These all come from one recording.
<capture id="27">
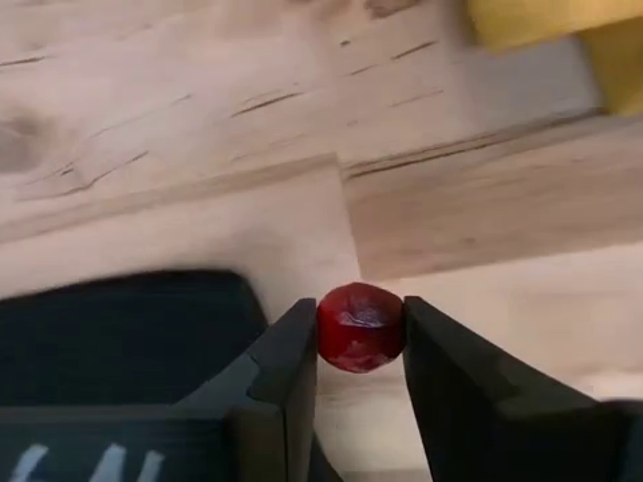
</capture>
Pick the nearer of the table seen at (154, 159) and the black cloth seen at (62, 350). table
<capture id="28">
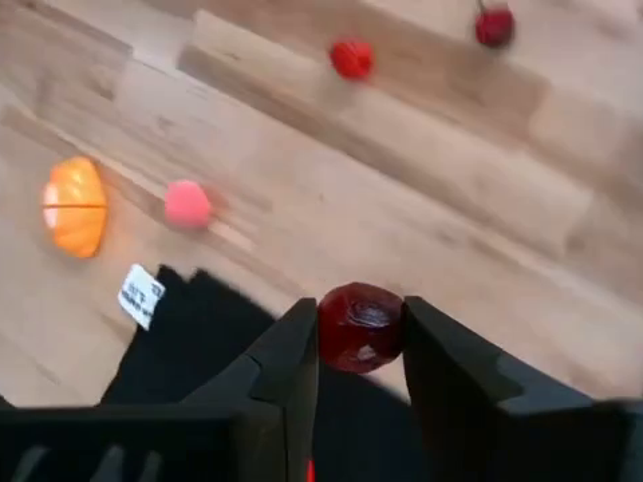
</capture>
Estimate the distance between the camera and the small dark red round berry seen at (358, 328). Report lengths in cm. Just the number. 10
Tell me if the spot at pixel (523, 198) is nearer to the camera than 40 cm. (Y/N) Y.
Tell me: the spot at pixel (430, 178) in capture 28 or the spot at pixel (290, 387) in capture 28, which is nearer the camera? spot at pixel (290, 387) in capture 28
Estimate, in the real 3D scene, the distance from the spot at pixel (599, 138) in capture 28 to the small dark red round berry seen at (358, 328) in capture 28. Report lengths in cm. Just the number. 21
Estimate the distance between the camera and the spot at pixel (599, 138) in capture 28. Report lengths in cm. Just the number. 23
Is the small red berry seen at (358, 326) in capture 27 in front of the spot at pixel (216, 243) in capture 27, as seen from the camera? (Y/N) Y.
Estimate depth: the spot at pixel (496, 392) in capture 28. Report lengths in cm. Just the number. 6
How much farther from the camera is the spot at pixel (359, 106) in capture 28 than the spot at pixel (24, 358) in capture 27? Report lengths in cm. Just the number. 11
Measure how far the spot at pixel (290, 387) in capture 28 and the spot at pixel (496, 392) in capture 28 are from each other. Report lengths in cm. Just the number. 3
